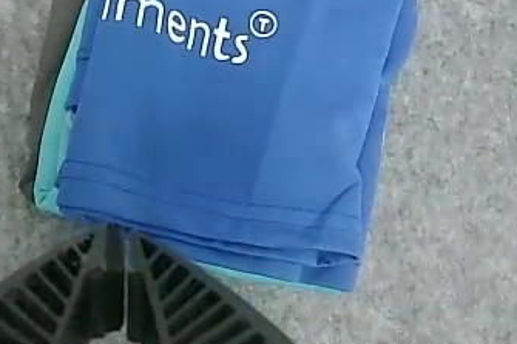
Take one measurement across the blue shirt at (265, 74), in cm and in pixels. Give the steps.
Physical size ≈ 14.0 cm
Edges: (79, 20), (387, 110)
Size in the image = sqrt((387 - 79)^2 + (110 - 20)^2) = 321 px
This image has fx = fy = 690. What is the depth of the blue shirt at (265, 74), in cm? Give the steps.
Distance = focal length * physical size / size in the image = 690 * 14.0 / 321 = 30.1 cm
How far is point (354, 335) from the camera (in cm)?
35.2
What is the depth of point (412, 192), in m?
0.385
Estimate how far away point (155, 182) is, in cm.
27.9
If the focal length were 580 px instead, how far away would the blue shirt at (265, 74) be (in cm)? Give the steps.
Distance = focal length * physical size / size in the image = 580 * 14.0 / 321 = 25.3 cm
